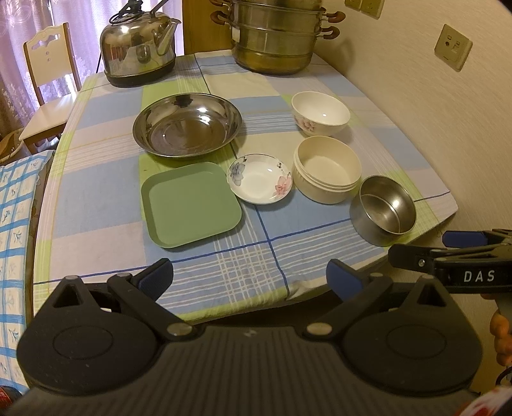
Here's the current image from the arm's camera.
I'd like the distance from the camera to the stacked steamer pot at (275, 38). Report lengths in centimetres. That's 51.6 cm.
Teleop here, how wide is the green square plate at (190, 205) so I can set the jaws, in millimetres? 140 mm wide.
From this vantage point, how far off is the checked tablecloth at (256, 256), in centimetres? Around 32.0 cm.
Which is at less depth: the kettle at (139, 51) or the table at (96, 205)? Pretty sure it's the table.
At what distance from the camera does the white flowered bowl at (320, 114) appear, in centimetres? I'd say 46.7 cm.
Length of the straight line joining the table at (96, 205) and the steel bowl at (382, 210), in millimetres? I get 492 mm.
